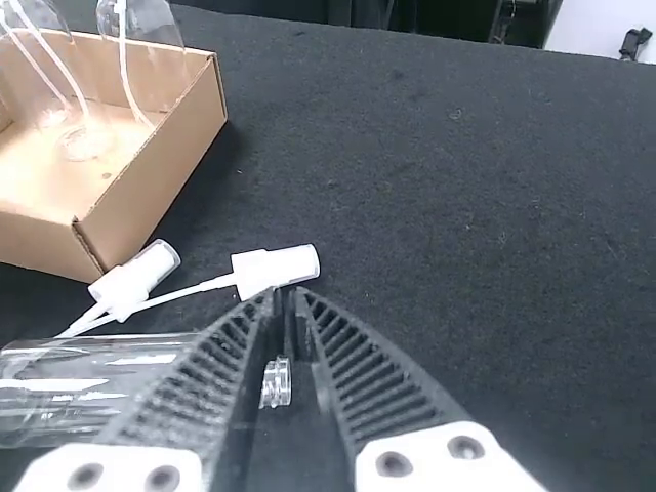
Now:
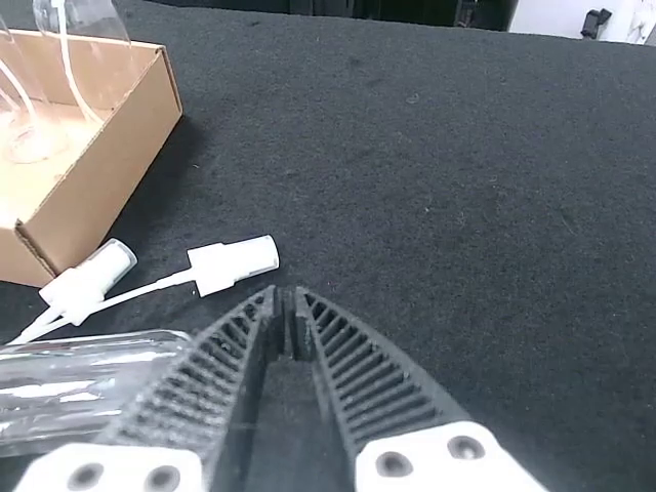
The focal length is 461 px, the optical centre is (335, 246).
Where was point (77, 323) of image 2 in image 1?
[121, 320]
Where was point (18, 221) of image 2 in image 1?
[75, 219]
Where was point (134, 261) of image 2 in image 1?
[178, 262]
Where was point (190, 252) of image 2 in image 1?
[233, 257]
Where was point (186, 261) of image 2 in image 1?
[228, 266]
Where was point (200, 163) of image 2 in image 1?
[243, 169]
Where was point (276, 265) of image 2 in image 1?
[316, 275]
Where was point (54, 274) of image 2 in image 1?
[103, 271]
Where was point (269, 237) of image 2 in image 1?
[310, 246]
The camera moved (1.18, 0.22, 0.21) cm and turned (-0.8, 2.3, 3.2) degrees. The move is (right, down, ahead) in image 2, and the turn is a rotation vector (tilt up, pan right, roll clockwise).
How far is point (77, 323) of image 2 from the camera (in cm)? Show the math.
In image 1: (121, 320)
Lens distortion: small
Without the rotation = (121, 320) rotated by (0.8, -2.3, -3.2) degrees = (103, 327)
Parallax in x = 103 - 77 = 26 px
Pixels from centre = 103 - 335 = -232 px
Depth = (focal length · move right - pixels from centre · move ahead) / parallax = (461 · 1.18 - (-232) · 0.21) / 26 = (543.98 - (-48.72)) / 26 = 592.7 / 26 = 22.8 cm
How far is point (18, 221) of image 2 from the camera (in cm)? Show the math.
In image 1: (75, 219)
Lens distortion: small
Without the rotation = (75, 219) rotated by (0.8, -2.3, -3.2) degrees = (49, 227)
Parallax in x = 49 - 18 = 31 px
Pixels from centre = 49 - 335 = -286 px
Depth = (focal length · move right - pixels from centre · move ahead) / parallax = (461 · 1.18 - (-286) · 0.21) / 31 = (543.98 - (-60.06)) / 31 = 604.04 / 31 = 19.5 cm
